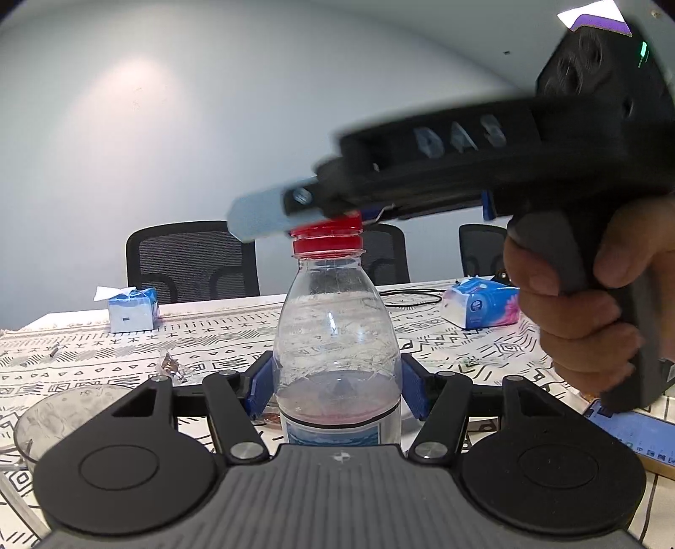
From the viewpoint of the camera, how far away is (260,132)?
64.89 inches

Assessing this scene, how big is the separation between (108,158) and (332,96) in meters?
1.44

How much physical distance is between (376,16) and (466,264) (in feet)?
7.30

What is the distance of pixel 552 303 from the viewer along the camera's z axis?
11.6 centimetres

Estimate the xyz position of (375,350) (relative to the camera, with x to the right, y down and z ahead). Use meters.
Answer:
(0.014, 0.025, 0.121)

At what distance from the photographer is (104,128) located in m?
1.23

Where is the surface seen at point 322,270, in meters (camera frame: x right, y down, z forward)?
(-0.007, -0.006, 0.129)

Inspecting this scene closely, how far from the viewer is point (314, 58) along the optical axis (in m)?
1.73

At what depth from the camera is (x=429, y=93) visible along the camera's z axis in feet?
7.10

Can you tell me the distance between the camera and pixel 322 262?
5.09 inches

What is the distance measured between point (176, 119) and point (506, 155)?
189.2 cm

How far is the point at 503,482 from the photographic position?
4.6 centimetres

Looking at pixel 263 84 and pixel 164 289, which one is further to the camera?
pixel 263 84

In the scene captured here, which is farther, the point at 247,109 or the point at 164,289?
the point at 247,109

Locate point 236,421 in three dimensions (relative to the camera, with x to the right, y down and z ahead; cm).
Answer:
(-2.7, 3.5, 7.3)

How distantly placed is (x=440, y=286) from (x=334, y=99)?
1498mm

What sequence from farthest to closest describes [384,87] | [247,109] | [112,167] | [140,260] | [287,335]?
[384,87] > [247,109] > [112,167] > [140,260] > [287,335]

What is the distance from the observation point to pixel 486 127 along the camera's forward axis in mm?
63

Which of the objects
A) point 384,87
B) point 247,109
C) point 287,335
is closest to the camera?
point 287,335

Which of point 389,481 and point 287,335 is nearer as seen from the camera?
point 389,481

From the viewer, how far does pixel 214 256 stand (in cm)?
100.5

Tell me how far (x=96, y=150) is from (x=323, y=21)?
5.903 feet
